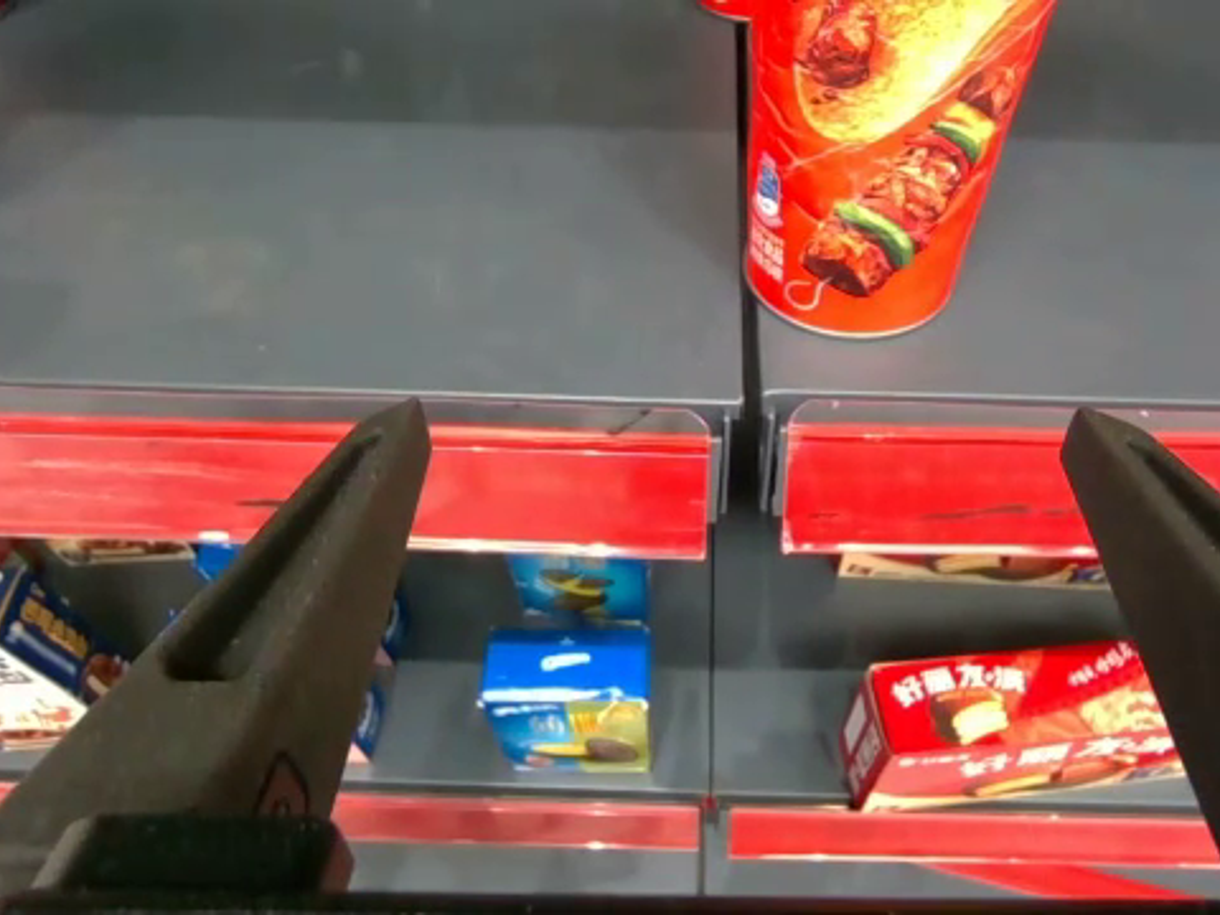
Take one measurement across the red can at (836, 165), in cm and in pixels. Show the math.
Physical size ≈ 6.2 cm
Opposite edges: (748, 164), (992, 169)
Size in pixels = √((992 − 748)² + (169 − 164)²) = 244 px
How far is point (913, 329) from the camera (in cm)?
24.4
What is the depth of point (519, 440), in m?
0.23
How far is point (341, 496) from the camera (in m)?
0.10
